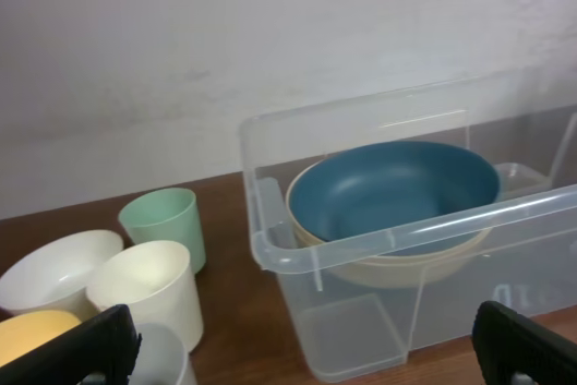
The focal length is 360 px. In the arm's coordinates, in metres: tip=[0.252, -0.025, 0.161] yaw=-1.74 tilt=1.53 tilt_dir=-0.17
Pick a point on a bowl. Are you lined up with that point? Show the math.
Bowl: at (389, 191)
Going straight down, the gripper lands: below the image
Gap right in the image: about 0.082 m
Gap up in the image: about 0.313 m
Image right, in the arm's axes = (cos(yaw), sin(yaw)) = (cos(-1.74), sin(-1.74)) = (-0.168, -0.986)
Image up, in the arm's axes = (-sin(yaw), cos(yaw)) = (0.986, -0.168)
Move = gap right * image right + gap up * image up = 0.082 * (-0.168, -0.986) + 0.313 * (0.986, -0.168) = (0.295, -0.133) m
Goal = tip + move = (0.252, -0.025) + (0.295, -0.133) = (0.547, -0.158) m
Length of the move = sqrt(0.295^2 + (-0.133)^2) = 0.324 m
Lined up (within 0.02 m)? 0.324 >= 0.02, so no
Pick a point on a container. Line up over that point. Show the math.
Container: at (439, 235)
Going straight down, the gripper lands: below the image
Gap right in the image: about 0.068 m
Gap up in the image: about 0.096 m
Image right, in the arm's axes = (cos(yaw), sin(yaw)) = (cos(-1.74), sin(-1.74)) = (-0.168, -0.986)
Image up, in the arm's axes = (-sin(yaw), cos(yaw)) = (0.986, -0.168)
Move = gap right * image right + gap up * image up = 0.068 * (-0.168, -0.986) + 0.096 * (0.986, -0.168) = (0.083, -0.083) m
Goal = tip + move = (0.252, -0.025) + (0.083, -0.083) = (0.335, -0.108) m
Length of the move = sqrt(0.083^2 + (-0.083)^2) = 0.117 m
Lined up before moving (within 0.02 m)? 0.117 >= 0.02, so no
